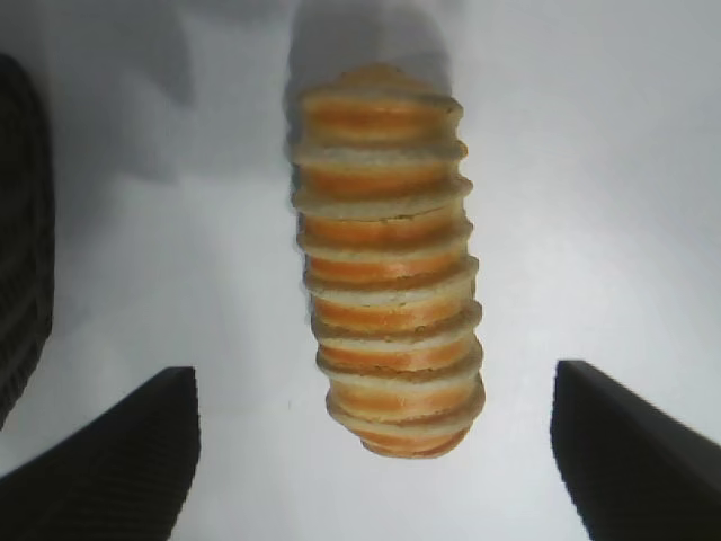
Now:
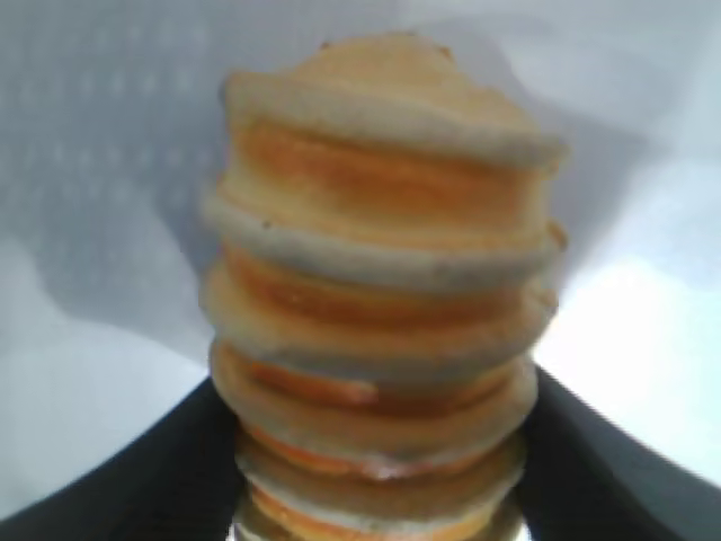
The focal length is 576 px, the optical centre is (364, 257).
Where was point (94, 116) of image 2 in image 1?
[241, 115]
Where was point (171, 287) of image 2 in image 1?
[275, 216]
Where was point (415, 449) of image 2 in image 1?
[417, 245]
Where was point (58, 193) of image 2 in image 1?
[216, 160]
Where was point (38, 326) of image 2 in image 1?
[195, 245]
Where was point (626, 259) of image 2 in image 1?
[537, 187]
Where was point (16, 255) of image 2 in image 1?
[188, 199]
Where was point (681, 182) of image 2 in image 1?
[560, 139]
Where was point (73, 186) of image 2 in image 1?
[226, 156]
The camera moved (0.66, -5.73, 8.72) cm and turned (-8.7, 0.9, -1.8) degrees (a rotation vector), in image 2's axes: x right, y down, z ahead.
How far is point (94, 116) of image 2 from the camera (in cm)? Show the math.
In image 1: (241, 115)
Lens distortion: small
Without the rotation = (241, 115) rotated by (8.7, -0.9, 1.8) degrees = (231, 13)
Parallax in x = 231 - 94 = 137 px
Pixels from centre = 231 - 364 = -133 px
Depth = (focal length * move right - pixels from centre * move ahead) / parallax = (576 * 0.66 - (-133) * 8.72) / 137 = (380.16 - (-1159.76)) / 137 = 1539.92 / 137 = 11.2 cm
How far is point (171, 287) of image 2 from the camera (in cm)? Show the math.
In image 1: (275, 216)
Lens distortion: small
Without the rotation = (275, 216) rotated by (8.7, -0.9, 1.8) degrees = (266, 123)
Parallax in y = 123 - 287 = -164 px
Pixels from centre = 123 - 257 = -134 px
Depth = (focal length * move down - pixels from centre * move ahead) / parallax = (576 * (-5.73) - (-134) * 8.72) / (-164) = (-3300.48 - (-1168.48)) / (-164) = -2132 / (-164) = 13.0 cm
